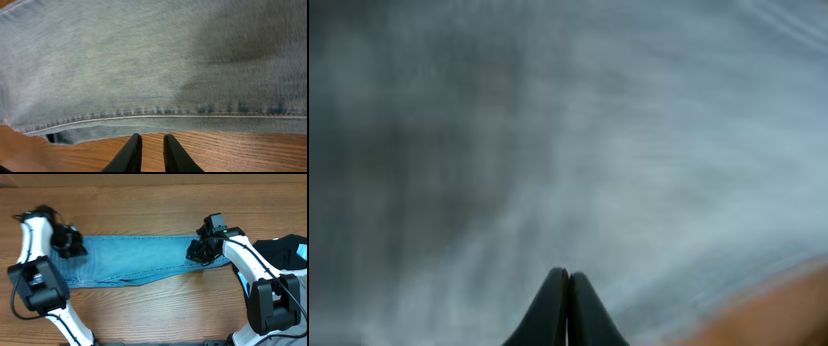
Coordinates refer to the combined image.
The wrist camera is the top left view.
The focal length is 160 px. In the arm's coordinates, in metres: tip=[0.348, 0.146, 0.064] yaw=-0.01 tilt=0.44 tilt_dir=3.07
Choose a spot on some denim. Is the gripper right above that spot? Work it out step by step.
Denim: at (143, 62)
Where the gripper would land: (184, 94)
Error right in the picture ~ -0.046 m
Error up in the picture ~ 0.028 m
Picture right, in the arm's axes = (cos(yaw), sin(yaw)) = (cos(-0.01), sin(-0.01)) = (1.000, -0.010)
Picture up, in the arm's axes = (-sin(yaw), cos(yaw)) = (0.010, 1.000)
Move = error right * picture right + error up * picture up = -0.046 * (1.000, -0.010) + 0.028 * (0.010, 1.000) = (-0.046, 0.028) m
Goal = tip + move = (0.348, 0.146) + (-0.046, 0.028) = (0.302, 0.174) m
Distance to move = sqrt((-0.046)**2 + 0.028**2) = 0.054 m
Lined up (within 0.02 m)? 0.054 >= 0.02, so no
